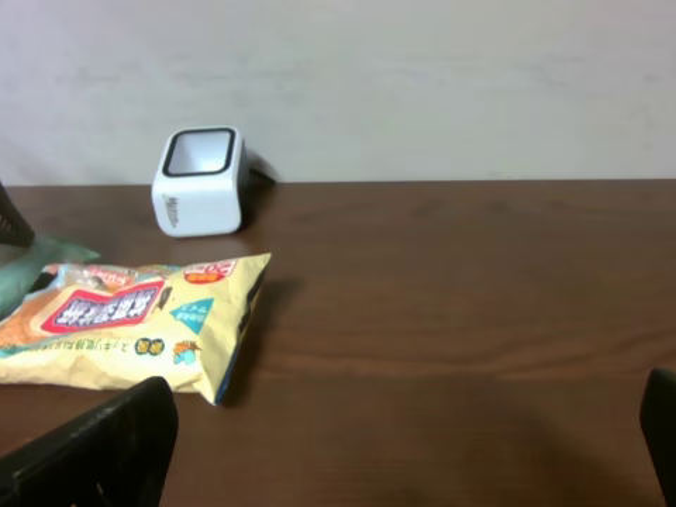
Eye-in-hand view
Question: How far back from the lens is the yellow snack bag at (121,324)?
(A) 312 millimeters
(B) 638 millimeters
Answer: (A) 312 millimeters

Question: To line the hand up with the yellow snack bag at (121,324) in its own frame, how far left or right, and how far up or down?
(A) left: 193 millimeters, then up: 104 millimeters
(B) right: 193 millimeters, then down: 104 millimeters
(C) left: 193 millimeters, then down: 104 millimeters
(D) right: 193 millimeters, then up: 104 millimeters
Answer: (C) left: 193 millimeters, then down: 104 millimeters

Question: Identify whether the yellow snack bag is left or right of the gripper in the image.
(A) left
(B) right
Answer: (A) left

